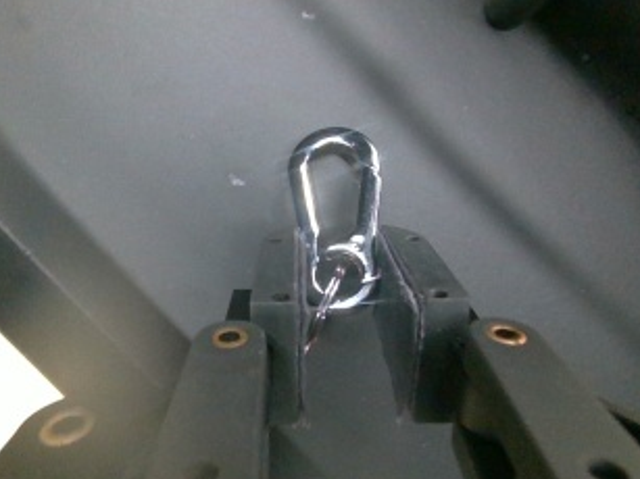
pixel (x=601, y=448) camera distance (centimetres)	5
3D dist pixel (x=74, y=371) to the carabiner at (x=334, y=213) (centimetres)	7
pixel (x=616, y=280) z-depth (centimetres)	13
more distant of pixel (x=455, y=253) / pixel (x=74, y=371)	pixel (x=455, y=253)
